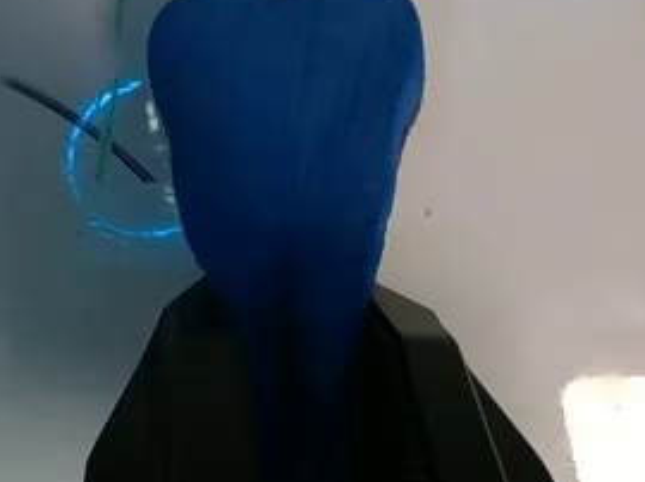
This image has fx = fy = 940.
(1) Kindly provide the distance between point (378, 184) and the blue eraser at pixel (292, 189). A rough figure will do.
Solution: 1 centimeter
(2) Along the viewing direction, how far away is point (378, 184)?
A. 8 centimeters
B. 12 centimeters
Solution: B. 12 centimeters
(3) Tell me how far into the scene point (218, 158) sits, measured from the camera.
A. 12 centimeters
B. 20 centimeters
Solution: A. 12 centimeters
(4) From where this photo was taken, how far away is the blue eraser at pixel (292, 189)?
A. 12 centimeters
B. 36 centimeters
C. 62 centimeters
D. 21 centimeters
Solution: A. 12 centimeters
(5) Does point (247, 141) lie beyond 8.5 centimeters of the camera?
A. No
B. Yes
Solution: B. Yes
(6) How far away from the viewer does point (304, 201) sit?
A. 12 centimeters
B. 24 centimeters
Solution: A. 12 centimeters
